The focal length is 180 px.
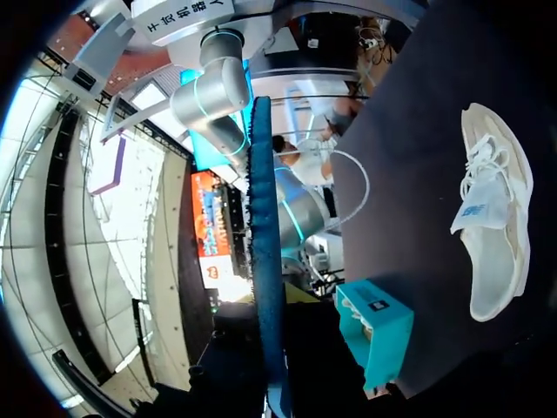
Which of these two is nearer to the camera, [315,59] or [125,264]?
[315,59]

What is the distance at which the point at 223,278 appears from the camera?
583.0cm

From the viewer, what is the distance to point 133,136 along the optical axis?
362.1 cm

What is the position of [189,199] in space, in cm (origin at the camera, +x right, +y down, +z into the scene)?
(-314.4, -48.2, 609.2)

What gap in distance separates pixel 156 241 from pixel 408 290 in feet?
18.787

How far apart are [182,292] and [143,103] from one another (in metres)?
5.230

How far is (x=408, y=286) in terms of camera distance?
15.39 inches

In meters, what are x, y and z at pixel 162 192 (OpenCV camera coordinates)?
(-3.585, -0.638, 4.953)

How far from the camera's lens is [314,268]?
2.472 m

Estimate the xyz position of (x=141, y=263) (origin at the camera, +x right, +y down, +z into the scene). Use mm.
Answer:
(-3680, 1362, 3884)

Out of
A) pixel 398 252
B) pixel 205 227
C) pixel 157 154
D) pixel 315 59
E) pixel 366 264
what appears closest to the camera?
pixel 398 252

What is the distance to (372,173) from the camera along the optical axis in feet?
1.856

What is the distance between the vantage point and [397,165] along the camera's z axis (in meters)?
0.412

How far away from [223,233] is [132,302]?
3855 mm

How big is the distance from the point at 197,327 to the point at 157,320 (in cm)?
163.1

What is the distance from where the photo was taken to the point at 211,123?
38.7 centimetres

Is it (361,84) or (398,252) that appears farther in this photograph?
(361,84)

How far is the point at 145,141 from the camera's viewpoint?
162.88 inches

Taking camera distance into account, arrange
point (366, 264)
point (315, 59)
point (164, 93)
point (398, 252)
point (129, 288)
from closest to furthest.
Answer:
point (398, 252), point (366, 264), point (315, 59), point (164, 93), point (129, 288)

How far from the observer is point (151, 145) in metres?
4.429

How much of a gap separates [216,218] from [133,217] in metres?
2.927

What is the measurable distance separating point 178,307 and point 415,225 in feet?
20.200

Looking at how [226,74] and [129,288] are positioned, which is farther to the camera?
[129,288]
